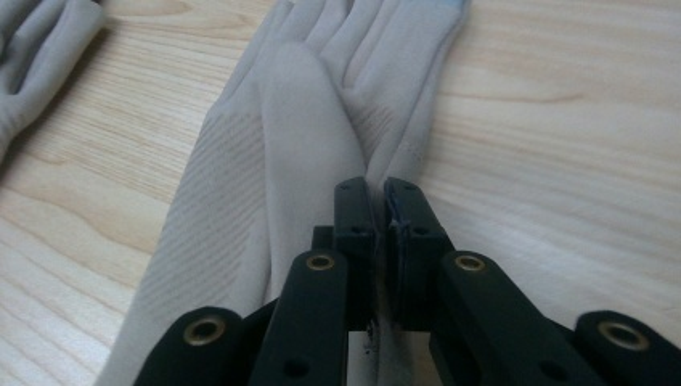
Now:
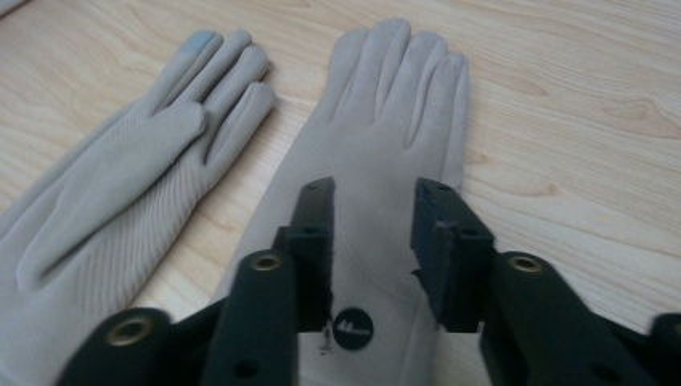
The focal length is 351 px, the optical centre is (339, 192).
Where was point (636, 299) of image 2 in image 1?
[499, 154]
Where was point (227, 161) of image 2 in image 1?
[45, 88]
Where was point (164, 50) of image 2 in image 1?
out of view
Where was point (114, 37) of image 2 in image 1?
out of view
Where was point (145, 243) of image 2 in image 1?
out of view
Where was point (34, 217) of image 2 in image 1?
out of view
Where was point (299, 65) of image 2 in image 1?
out of view
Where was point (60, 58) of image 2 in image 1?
out of view
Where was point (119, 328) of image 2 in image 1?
on the gripper
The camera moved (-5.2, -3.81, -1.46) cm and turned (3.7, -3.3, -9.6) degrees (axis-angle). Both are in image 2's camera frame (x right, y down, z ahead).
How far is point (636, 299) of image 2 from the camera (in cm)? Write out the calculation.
Same point in image 1: (499, 154)
Lens distortion: small
Without the rotation = (499, 154) rotated by (-3.7, 3.3, 9.6) degrees = (526, 206)
Disparity in x = 526 - 636 = -110 px
Pixels from centre = 526 - 339 = 187 px
Depth = (focal length · move right - pixels from centre · move ahead) / disparity = (351 · (-5.2) - 187 · (-1.46)) / (-110) = (-1825.2 - (-273.02)) / (-110) = -1552.18 / (-110) = 14.1 cm
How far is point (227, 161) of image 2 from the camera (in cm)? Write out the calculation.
Same point in image 1: (45, 88)
Lens distortion: small
Without the rotation = (45, 88) rotated by (-3.7, 3.3, 9.6) degrees = (101, 73)
Disparity in x = 101 - 227 = -126 px
Pixels from centre = 101 - 339 = -238 px
Depth = (focal length · move right - pixels from centre · move ahead) / disparity = (351 · (-5.2) - (-238) · (-1.46)) / (-126) = (-1825.2 - 347.48) / (-126) = -2172.68 / (-126) = 17.2 cm
